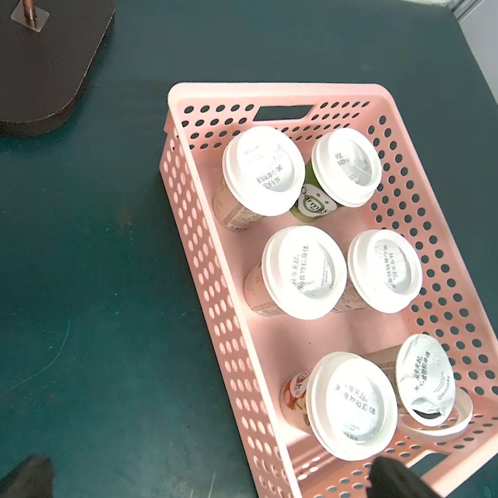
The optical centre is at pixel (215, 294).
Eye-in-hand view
<question>Give the lid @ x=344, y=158's location relative to the fingertip point as (x, y, z) in metres; axes follow the camera with x right, y up, z backward.</question>
<answer>(0.123, 0.164, -0.215)</answer>
<question>from the fingertips to the yogurt cup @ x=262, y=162, what's the x, y, z offset in metres? axes are x right, y up, z backward.</question>
<answer>(0.042, 0.148, -0.182)</answer>
